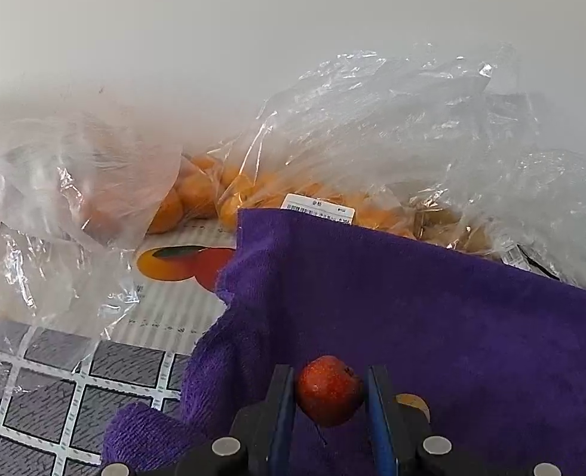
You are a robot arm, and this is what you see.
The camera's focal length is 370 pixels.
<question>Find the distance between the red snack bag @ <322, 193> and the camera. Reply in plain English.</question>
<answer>There isn't a red snack bag in this view.</answer>
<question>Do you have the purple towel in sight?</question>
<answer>Yes.</answer>
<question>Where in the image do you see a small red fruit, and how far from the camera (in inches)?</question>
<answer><330, 391>, 4.0 inches</answer>
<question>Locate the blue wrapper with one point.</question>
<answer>I'd need a view that shows the blue wrapper, and this one doesn't.</answer>
